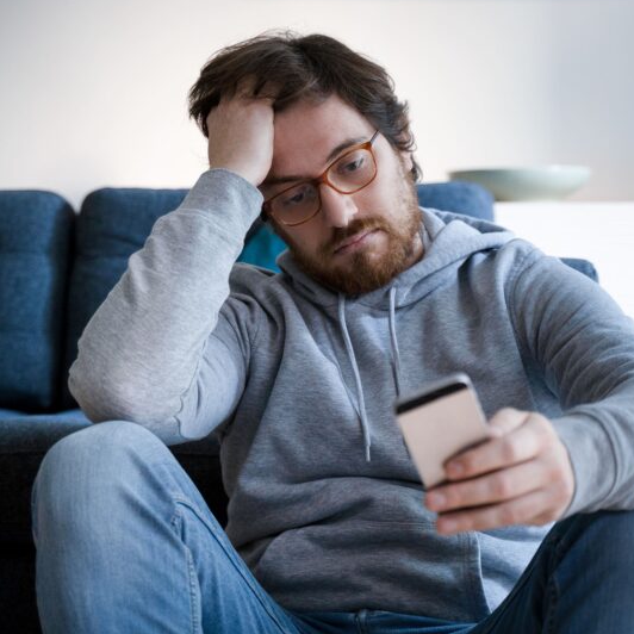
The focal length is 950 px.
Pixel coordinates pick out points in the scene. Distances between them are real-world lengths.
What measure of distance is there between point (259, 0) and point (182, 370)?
1.85 meters

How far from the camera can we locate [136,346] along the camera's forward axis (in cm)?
101

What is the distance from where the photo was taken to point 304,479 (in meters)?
1.13

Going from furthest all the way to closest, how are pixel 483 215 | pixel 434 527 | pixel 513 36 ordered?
pixel 513 36 > pixel 483 215 > pixel 434 527

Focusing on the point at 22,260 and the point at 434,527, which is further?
the point at 22,260

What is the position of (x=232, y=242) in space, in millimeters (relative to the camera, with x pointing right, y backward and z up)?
(-96, -1091, 85)

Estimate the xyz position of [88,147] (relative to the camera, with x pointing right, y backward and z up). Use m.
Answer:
(-0.64, -2.66, 0.47)

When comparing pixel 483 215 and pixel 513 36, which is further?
pixel 513 36

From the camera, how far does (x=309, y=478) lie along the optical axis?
3.70ft

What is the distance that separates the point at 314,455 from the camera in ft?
3.69

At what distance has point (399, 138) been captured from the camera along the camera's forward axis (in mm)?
1356

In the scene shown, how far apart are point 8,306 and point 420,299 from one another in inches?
49.7

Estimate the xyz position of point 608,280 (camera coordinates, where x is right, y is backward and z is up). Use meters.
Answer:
(0.68, -2.21, 0.08)

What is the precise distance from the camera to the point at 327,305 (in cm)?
125

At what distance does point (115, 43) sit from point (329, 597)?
201 centimetres

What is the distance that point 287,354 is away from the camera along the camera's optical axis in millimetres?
1192

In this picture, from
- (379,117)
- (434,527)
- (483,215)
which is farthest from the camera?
(483,215)

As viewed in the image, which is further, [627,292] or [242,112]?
[627,292]

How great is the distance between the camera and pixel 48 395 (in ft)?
7.09

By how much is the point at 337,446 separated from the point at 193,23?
5.97 feet

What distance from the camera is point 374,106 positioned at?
1.31 metres

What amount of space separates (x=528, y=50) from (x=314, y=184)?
159 cm

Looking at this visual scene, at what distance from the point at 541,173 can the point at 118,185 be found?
3.81ft
